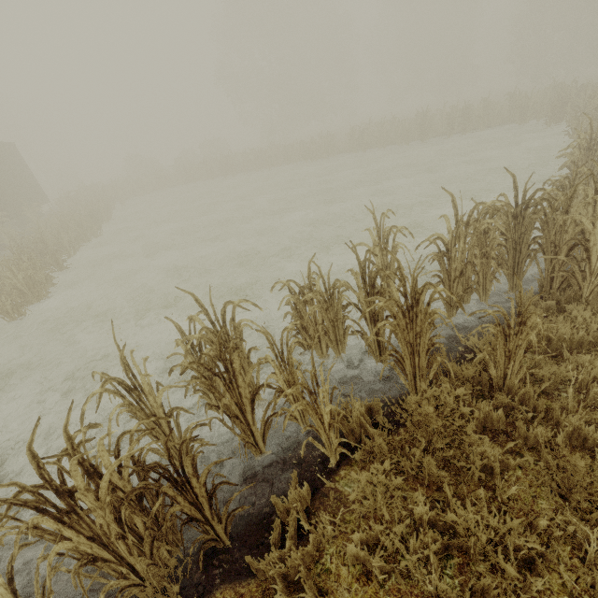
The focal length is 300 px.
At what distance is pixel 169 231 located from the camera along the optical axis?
51.2 feet

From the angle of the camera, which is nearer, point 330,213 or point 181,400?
point 181,400

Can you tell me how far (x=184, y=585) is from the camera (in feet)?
8.66

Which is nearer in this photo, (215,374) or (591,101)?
(215,374)

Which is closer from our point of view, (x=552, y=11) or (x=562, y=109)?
(x=562, y=109)

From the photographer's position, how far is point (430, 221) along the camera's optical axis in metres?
9.42

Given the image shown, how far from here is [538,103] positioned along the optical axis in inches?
757

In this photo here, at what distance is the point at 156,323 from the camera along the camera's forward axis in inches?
297

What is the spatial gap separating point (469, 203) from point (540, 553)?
33.0 feet

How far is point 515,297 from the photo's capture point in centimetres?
480

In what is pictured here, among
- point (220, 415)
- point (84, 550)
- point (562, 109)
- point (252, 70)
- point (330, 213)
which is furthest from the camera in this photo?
point (252, 70)

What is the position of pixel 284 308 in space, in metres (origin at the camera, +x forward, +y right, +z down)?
(6.70, -0.32, 0.22)

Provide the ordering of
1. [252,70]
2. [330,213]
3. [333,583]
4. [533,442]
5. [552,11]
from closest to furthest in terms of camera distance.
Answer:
[333,583], [533,442], [330,213], [552,11], [252,70]

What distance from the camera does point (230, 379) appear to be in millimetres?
3043

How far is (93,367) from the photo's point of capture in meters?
6.38

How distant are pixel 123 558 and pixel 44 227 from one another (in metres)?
15.8

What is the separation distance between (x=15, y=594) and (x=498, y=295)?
266 inches

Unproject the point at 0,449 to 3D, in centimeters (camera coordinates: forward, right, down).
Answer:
(483, -482, 244)

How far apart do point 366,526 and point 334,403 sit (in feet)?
4.84

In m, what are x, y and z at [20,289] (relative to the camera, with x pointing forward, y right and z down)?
(9.21, -8.59, -0.30)
